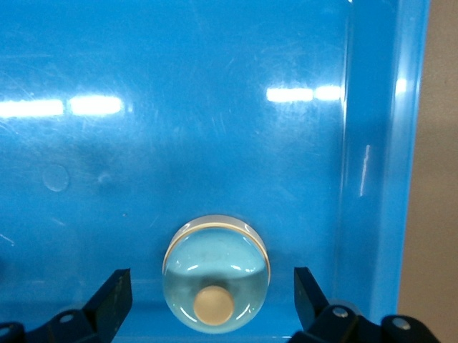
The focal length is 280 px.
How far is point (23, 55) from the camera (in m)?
0.157
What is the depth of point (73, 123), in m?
0.163
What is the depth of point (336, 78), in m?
0.158
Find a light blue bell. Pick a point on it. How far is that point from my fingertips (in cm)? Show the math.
Where the fingertips would meet: at (212, 273), depth: about 16.4 cm
Light blue bell: at (216, 271), depth: about 14.2 cm
Ahead = object depth - fingertip depth = 14.2 - 16.4 = -2.2 cm
Right of the fingertips: about 0.4 cm
Down from the fingertips: about -0.9 cm
Straight-line distance = sqrt(ahead^2 + right^2 + down^2) = sqrt((-2.2)^2 + 0.4^2 + (-0.9)^2) = 2.4 cm
